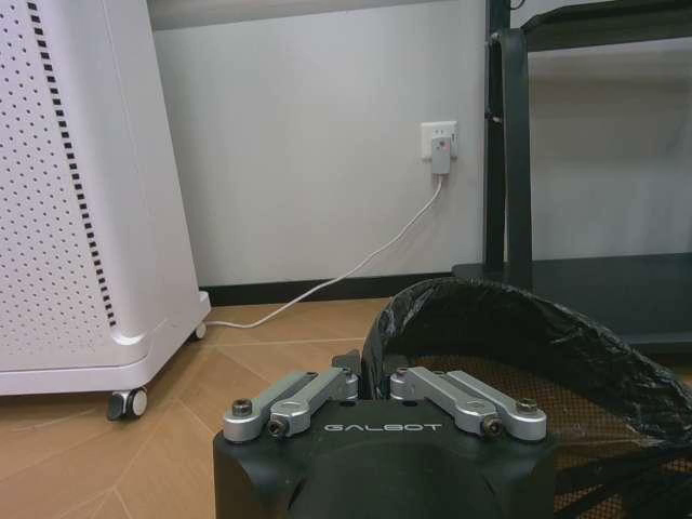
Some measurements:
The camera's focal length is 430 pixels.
Could you estimate how far the surface at 110,160 is from the camera in inches? Tell me briefly. The scene depth at the surface at 110,160 is 23.9 inches.
How much deeper does the surface at 256,44 sit in the image than the trash bin at 519,346 in inches? Answer in a sentence. The difference in camera distance, the surface at 256,44 minus the trash bin at 519,346, is 26.3 inches.
Give an estimate of the distance between the surface at 256,44 and the trash bin at 519,346. In inches, please. Answer in a sentence. The vector from the surface at 256,44 to the trash bin at 519,346 has a length of 36.3 inches.
Is it the case that the surface at 590,373 is closer to the camera than the surface at 545,122? Return a boolean. True
How far does the camera sit from the surface at 95,314 in inches? Answer in a sentence. Seen from the camera, the surface at 95,314 lies at a depth of 24.7 inches.
How far does the surface at 239,289 lie from the point of view of this shot in inches? Answer in a sentence. The surface at 239,289 lies at roughly 44.3 inches from the camera.
